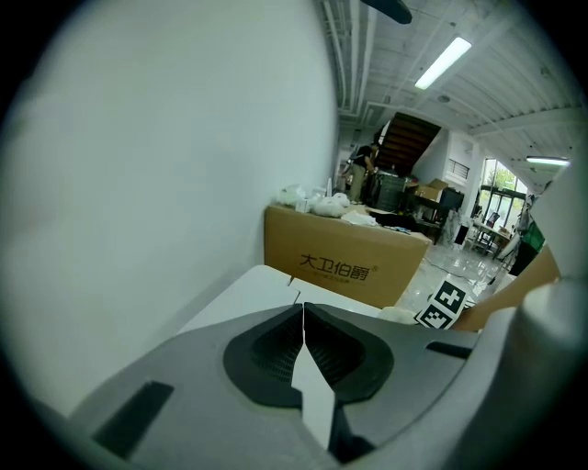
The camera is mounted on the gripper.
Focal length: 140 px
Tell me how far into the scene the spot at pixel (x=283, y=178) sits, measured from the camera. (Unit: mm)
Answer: approx. 805 millimeters
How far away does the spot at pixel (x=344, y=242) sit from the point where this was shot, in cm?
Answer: approx. 59.6 centimeters
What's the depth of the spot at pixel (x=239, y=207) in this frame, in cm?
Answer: approx. 49.7 centimeters
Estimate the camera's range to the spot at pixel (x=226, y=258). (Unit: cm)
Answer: approx. 48.3 centimeters
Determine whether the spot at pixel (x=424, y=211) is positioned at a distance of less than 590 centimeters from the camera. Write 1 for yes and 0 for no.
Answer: 1
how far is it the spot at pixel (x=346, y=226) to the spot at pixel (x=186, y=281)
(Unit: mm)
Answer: approx. 604 millimeters
